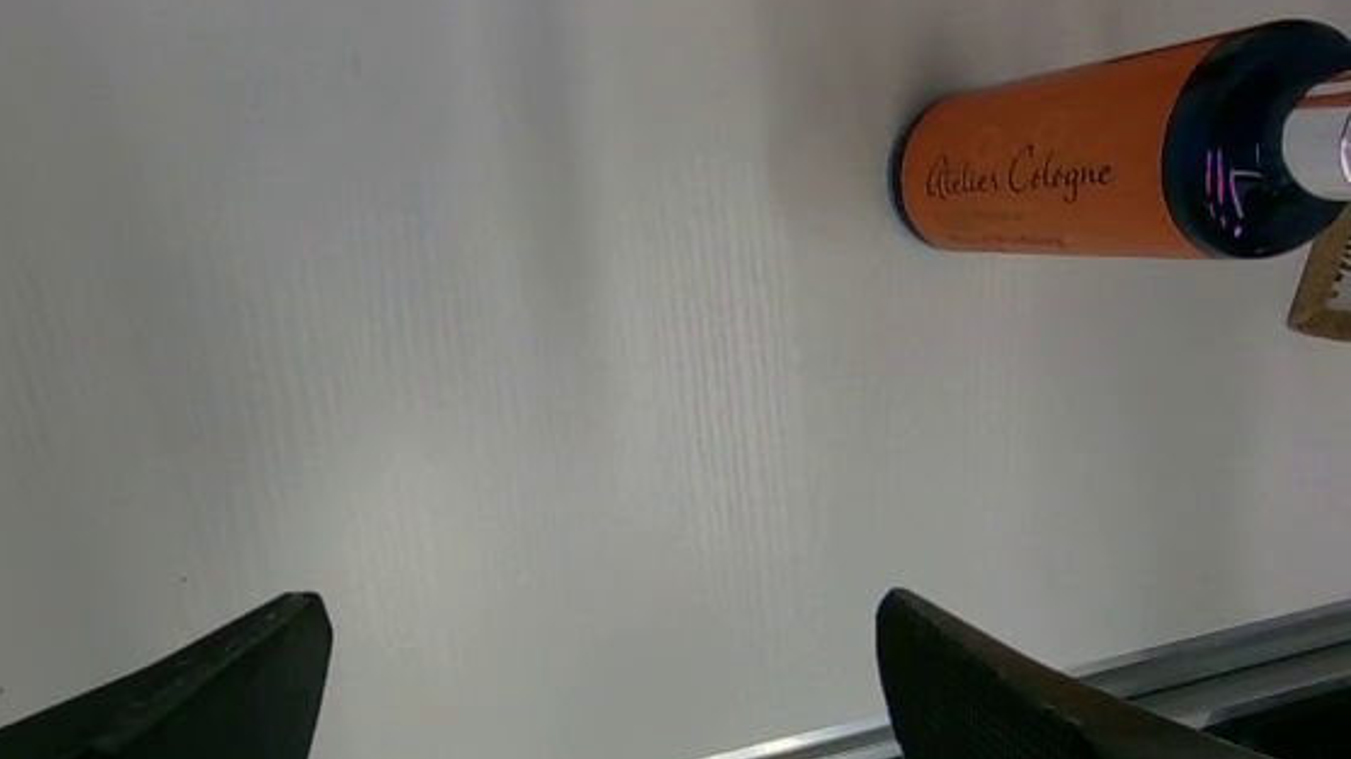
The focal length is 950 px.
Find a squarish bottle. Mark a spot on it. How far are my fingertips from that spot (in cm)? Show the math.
Where the fingertips would meet: pixel (593, 616), depth ≈ 14.9 cm
Squarish bottle: pixel (1209, 146), depth ≈ 22.3 cm
Ahead = object depth - fingertip depth = 22.3 - 14.9 = 7.4 cm
Right of the fingertips ≈ 14.7 cm
Down from the fingertips ≈ -10.2 cm
Straight-line distance = √(ahead² + right² + down²) = √(7.4² + 14.7² + (-10.2)²) = 19.4 cm
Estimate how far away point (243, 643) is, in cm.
12.1
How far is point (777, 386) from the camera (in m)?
0.358
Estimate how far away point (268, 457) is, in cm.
31.9
